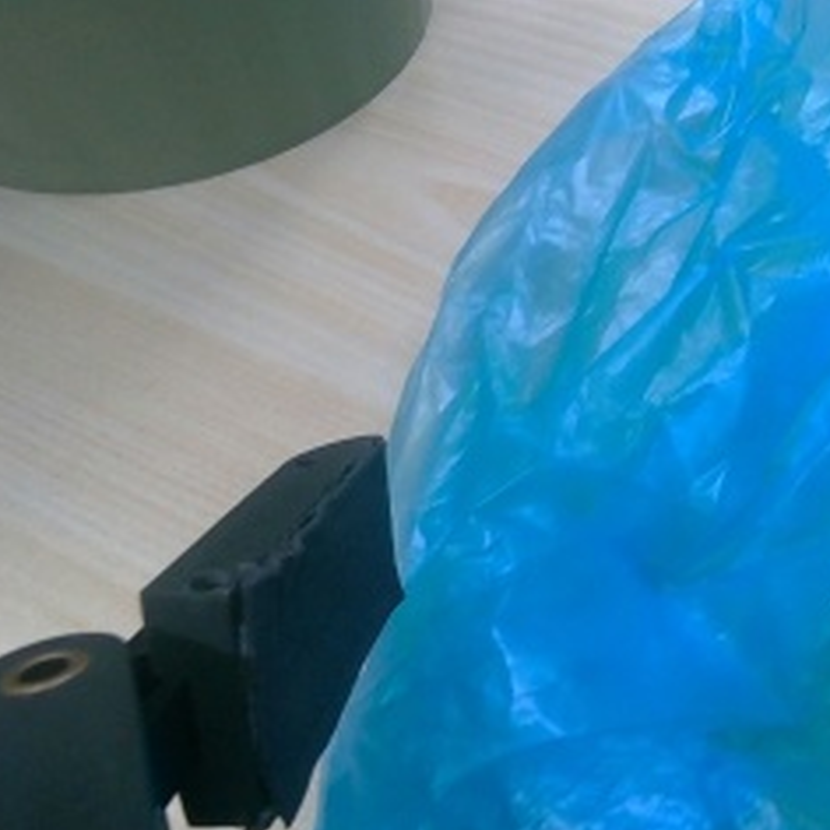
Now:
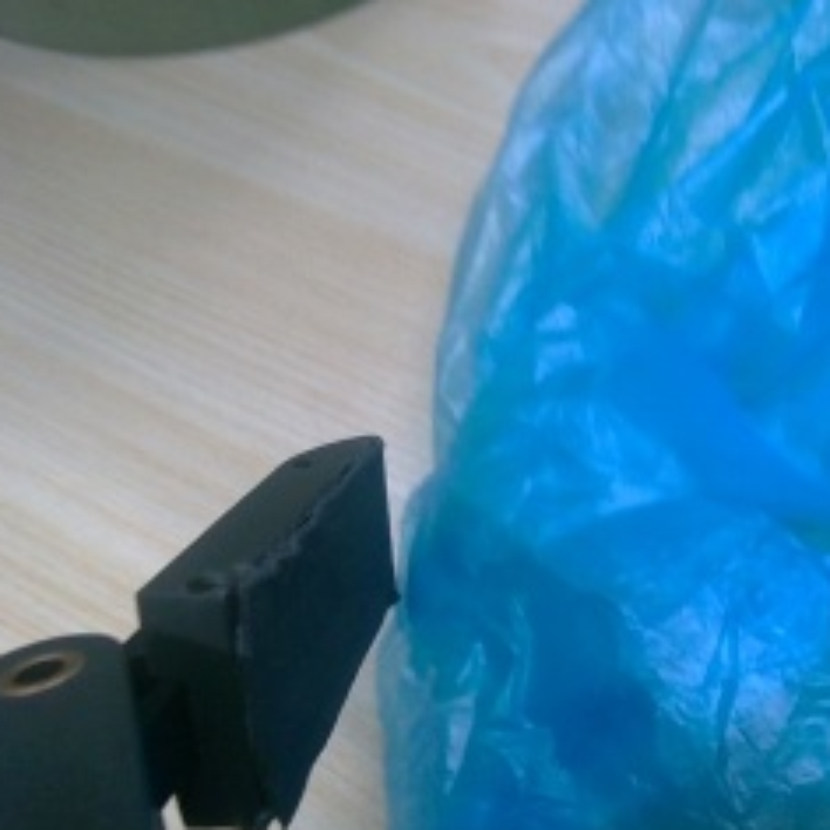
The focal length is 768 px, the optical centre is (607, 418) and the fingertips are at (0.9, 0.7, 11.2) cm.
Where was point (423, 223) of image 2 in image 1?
[366, 373]
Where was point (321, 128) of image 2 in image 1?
[266, 268]
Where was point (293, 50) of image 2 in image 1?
[241, 185]
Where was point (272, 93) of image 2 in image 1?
[219, 231]
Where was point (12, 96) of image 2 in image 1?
out of view
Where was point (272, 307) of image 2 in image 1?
[214, 463]
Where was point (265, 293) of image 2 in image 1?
[207, 448]
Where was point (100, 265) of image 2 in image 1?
[42, 417]
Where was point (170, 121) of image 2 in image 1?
[118, 261]
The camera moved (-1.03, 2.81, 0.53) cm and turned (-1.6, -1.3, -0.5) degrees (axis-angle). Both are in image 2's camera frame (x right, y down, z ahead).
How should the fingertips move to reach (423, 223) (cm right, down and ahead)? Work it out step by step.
Match in image 1: (366, 373)
Lens distortion: small
With the camera's turn undone = (366, 373) rotated by (1.6, 1.3, 0.5) degrees = (385, 350)
Parallax in y = 350 − 223 = 127 px
Pixels from centre = 350 − 418 = -68 px
Depth = (focal length × move down − pixels from centre × move ahead) ÷ parallax = (768 × 2.81 − (-68) × 0.53) ÷ 127 = (2158.08 − (-36.04)) ÷ 127 = 2194.12 ÷ 127 = 17.3 cm
Right of the camera = (x − centre x) × depth ÷ focal length = (423 − 607) × 17.3 ÷ 768 = -4.1 cm
Down from the camera = (y − centre y) × depth ÷ focal length = (223 − 418) × 17.3 ÷ 768 = -4.4 cm
Offset = (right, down, depth) − fingertips = (-4.1, -4.4, 17.3) − (0.9, 0.7, 11.2) = (-5.0, -5.1, 6.1) cm
Between the fingers? no
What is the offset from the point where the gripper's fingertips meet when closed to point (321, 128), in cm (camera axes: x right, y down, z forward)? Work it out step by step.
Match in image 1: (266, 268)
Lens distortion: small
With the camera's turn undone = (266, 268) rotated by (1.6, 1.3, 0.5) degrees = (286, 244)
Parallax in y = 244 − 128 = 116 px
Pixels from centre = 244 − 418 = -174 px
Depth = (focal length × move down − pixels from centre × move ahead) ÷ parallax = (768 × 2.81 − (-174) × 0.53) ÷ 116 = (2158.08 − (-92.22)) ÷ 116 = 2250.3 ÷ 116 = 19.4 cm
Right of the camera = (x − centre x) × depth ÷ focal length = (321 − 607) × 19.4 ÷ 768 = -7.2 cm
Down from the camera = (y − centre y) × depth ÷ focal length = (128 − 418) × 19.4 ÷ 768 = -7.3 cm
Offset = (right, down, depth) − fingertips = (-7.2, -7.3, 19.4) − (0.9, 0.7, 11.2) = (-8.1, -8.0, 8.2) cm
Between the fingers? no
